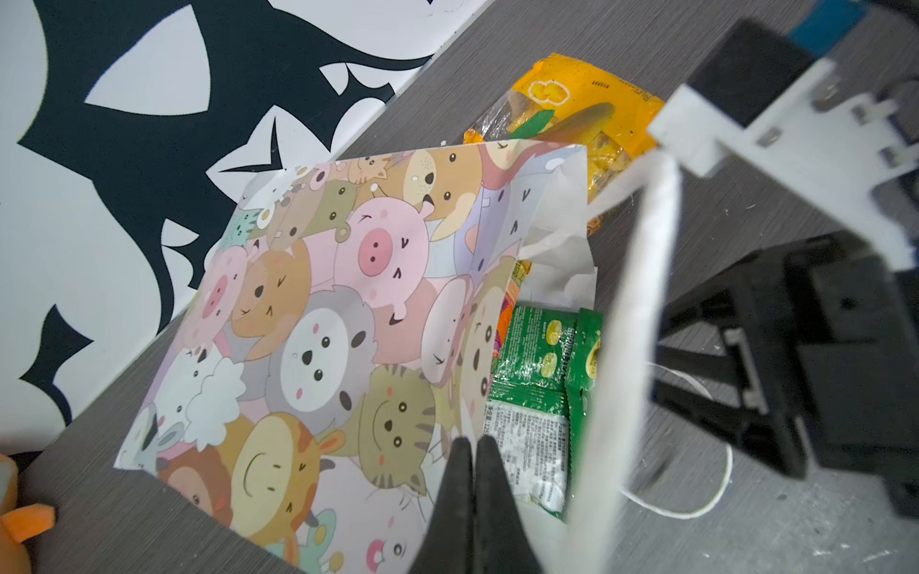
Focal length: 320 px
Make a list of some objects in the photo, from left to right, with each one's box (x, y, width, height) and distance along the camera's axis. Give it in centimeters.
1. yellow snack bag: [464, 54, 200, 147], 28.2 cm
2. green snack packet: [493, 305, 85, 87], 25.0 cm
3. green snack packet: [565, 309, 39, 167], 24.1 cm

